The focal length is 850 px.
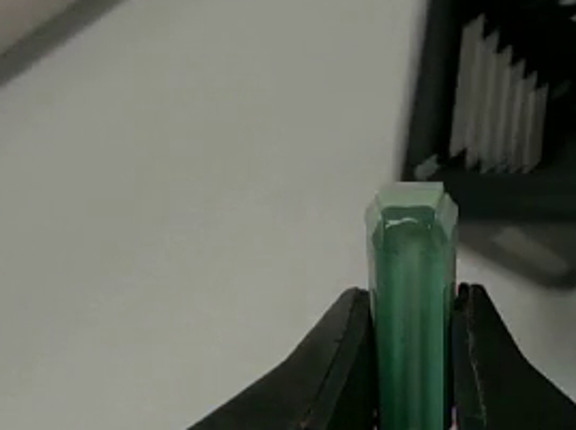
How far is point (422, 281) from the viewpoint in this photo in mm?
132

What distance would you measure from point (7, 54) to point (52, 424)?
29.5cm

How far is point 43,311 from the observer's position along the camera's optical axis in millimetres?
574

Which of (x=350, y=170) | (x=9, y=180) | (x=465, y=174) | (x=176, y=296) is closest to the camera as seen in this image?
(x=465, y=174)

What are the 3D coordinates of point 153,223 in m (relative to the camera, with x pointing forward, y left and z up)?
(0.535, 0.079, -0.005)

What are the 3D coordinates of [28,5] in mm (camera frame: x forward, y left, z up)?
(656, 185, 153)

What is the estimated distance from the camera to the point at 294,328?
1.473ft

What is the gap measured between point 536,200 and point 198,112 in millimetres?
325

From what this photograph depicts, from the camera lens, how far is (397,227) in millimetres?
137

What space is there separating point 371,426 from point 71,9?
58.5 centimetres

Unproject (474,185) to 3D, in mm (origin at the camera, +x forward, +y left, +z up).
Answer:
(258, -58, 9)

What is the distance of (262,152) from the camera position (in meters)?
0.495

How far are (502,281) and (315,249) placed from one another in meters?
0.110

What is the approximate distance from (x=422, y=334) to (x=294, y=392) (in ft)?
0.120

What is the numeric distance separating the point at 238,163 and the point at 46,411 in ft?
0.634

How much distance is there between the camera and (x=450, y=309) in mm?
131

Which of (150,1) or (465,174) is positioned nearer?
(465,174)

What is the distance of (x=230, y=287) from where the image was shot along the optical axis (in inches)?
19.02

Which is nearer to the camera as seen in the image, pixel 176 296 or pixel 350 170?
pixel 350 170

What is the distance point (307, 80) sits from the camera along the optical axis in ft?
1.605

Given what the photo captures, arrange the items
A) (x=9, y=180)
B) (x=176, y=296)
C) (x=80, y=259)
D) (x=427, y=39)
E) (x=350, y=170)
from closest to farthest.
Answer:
(x=427, y=39), (x=350, y=170), (x=176, y=296), (x=80, y=259), (x=9, y=180)

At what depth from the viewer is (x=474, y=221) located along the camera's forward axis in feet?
0.838

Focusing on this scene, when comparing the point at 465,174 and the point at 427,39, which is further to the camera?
the point at 427,39
